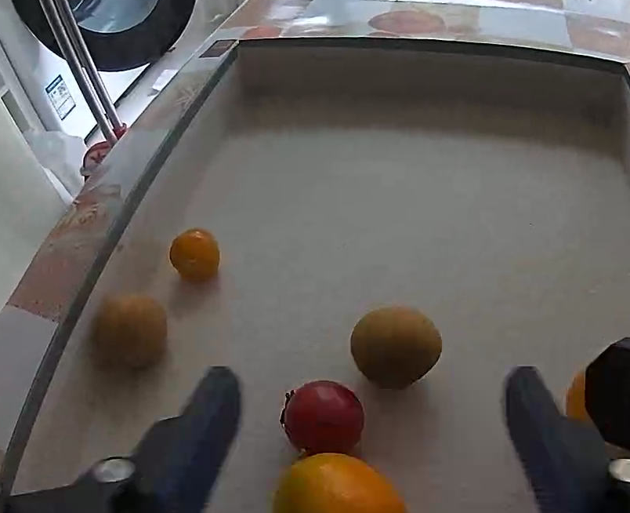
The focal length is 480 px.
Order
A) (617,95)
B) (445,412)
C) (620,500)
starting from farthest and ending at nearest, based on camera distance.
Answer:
1. (617,95)
2. (445,412)
3. (620,500)

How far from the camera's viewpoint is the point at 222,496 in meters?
0.138

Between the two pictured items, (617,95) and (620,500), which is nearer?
(620,500)

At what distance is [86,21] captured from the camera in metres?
0.935

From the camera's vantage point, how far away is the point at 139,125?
0.901ft

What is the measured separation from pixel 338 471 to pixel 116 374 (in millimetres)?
100

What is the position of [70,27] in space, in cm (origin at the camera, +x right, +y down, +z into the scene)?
(-38.0, -33.8, 60.7)

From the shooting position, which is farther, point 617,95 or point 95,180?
point 95,180

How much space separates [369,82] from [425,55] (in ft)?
0.111

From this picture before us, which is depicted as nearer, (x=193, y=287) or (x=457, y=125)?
(x=193, y=287)

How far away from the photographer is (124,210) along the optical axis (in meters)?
0.179

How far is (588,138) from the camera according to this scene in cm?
21.0

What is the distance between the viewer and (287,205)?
8.25 inches

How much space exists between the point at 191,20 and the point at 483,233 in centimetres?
160.6

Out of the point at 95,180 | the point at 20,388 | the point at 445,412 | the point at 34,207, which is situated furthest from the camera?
the point at 34,207

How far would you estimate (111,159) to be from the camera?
0.258 metres

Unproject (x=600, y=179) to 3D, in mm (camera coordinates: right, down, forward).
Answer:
(131, -36, 193)

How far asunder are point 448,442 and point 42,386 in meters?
0.131

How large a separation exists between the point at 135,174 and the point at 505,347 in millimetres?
201

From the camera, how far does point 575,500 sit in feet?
0.197

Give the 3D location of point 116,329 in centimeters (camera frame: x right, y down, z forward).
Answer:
(-7.0, 2.5, 15.8)

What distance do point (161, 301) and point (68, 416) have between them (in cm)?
6.0

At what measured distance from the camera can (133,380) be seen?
16.8 centimetres
